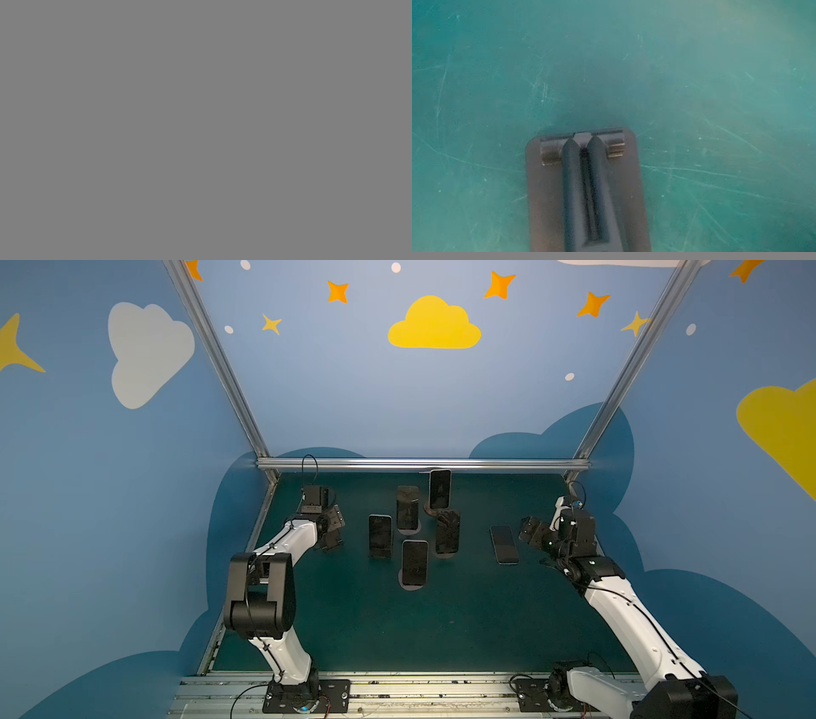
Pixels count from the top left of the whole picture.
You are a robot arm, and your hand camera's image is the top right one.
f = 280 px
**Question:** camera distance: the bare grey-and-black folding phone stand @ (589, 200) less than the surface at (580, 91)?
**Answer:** Yes

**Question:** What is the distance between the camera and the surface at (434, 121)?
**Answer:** 18.0cm

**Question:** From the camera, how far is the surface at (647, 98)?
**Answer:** 20.0cm

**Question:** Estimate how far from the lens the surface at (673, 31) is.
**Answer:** 21.2cm

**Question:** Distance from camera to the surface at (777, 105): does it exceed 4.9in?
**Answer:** Yes

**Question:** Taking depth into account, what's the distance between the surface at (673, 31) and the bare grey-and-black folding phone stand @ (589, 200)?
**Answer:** 13.6cm

